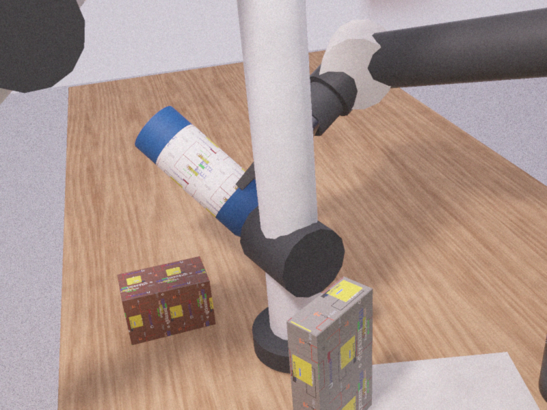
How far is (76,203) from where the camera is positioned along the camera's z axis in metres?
1.220

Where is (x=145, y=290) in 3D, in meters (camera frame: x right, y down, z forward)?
(-0.165, 0.110, 0.829)

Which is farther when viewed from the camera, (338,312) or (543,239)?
(543,239)

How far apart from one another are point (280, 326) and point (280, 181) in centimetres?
20.1

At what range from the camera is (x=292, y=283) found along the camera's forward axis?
0.711 metres

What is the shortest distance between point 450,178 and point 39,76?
0.901 metres

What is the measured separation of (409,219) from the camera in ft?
3.562

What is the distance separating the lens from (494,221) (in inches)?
41.77

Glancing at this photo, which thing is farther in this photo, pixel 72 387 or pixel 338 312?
pixel 72 387

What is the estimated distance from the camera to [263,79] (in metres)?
0.624

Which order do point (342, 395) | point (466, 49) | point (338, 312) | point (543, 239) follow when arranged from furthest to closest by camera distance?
point (543, 239) > point (466, 49) > point (342, 395) > point (338, 312)

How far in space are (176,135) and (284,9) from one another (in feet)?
1.025

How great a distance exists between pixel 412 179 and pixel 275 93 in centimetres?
64.5

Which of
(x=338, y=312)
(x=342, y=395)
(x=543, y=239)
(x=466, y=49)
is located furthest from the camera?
(x=543, y=239)

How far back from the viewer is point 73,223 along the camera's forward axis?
115.2cm

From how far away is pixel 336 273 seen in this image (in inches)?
29.31

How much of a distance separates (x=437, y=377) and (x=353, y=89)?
39.9 centimetres

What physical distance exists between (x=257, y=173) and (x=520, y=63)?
1.092ft

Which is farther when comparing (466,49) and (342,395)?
(466,49)

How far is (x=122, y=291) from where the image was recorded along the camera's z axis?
0.830 meters

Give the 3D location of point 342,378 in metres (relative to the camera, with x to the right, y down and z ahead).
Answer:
(0.071, 0.178, 0.655)

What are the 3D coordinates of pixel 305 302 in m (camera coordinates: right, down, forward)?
(0.037, 0.115, 0.754)

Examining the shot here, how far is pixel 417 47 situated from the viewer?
82.2 cm
